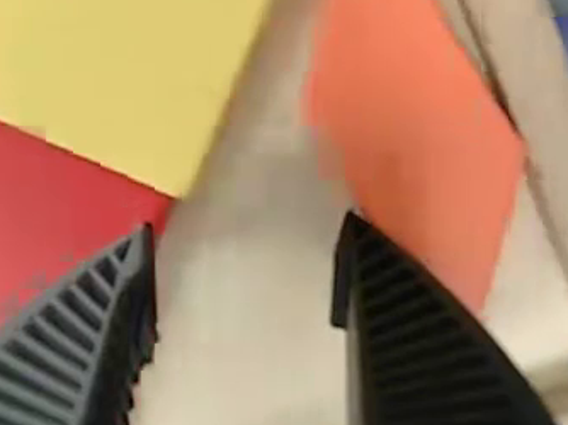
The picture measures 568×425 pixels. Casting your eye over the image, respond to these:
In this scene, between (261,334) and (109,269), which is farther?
(261,334)

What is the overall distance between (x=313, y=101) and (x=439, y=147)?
0.02m

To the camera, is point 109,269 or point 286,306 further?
point 286,306

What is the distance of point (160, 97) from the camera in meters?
0.12

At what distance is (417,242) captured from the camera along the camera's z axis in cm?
12.5

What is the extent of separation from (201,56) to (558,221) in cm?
6.3

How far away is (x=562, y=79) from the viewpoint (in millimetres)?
121

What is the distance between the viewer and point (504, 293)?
5.27 inches

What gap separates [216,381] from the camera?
13.7 centimetres

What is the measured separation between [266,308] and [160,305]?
1.8 cm

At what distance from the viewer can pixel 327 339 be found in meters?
0.14

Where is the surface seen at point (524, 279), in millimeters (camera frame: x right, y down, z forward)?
(40, 11, 133)

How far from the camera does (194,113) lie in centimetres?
12.4

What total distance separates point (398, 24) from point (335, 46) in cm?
1.0

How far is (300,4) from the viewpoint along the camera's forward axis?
12.0 centimetres

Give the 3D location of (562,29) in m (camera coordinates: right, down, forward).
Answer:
(0.045, -0.030, 0.126)

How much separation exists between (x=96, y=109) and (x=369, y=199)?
0.155ft

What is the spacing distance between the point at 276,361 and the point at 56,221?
0.04 meters

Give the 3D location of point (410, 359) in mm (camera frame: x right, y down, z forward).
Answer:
(15, 18, 96)

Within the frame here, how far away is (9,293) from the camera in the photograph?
0.13 m

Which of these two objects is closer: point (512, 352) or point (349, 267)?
point (349, 267)
